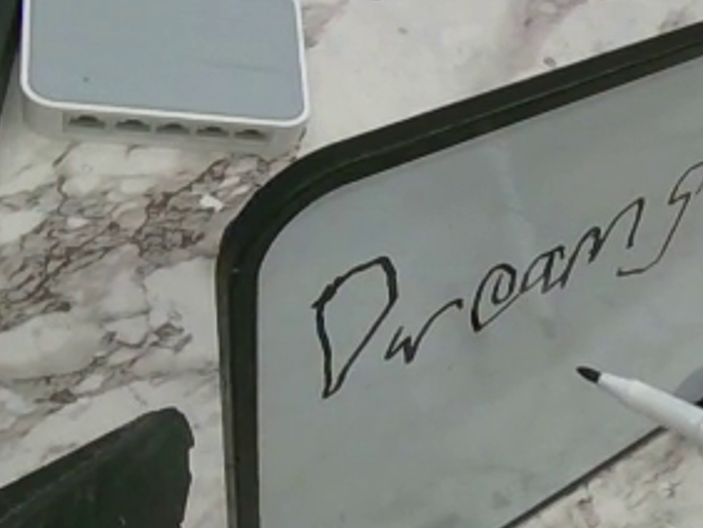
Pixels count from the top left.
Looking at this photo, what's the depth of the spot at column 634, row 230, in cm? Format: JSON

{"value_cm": 23.6}

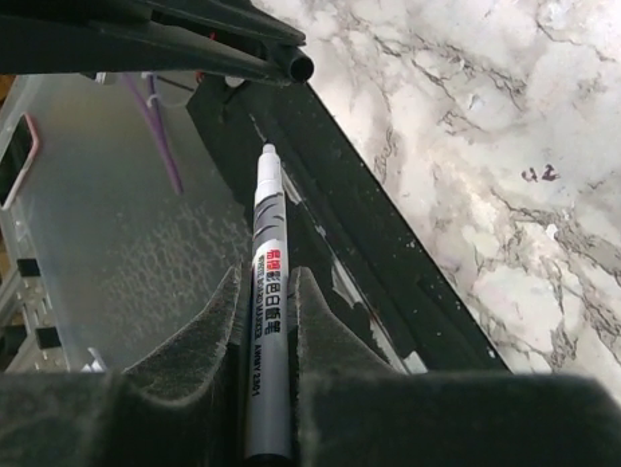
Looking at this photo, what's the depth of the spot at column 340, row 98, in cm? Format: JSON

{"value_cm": 41.5}

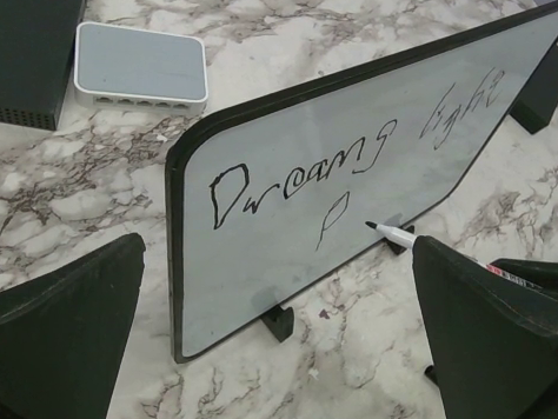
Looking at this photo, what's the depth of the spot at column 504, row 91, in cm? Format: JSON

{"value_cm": 32.1}

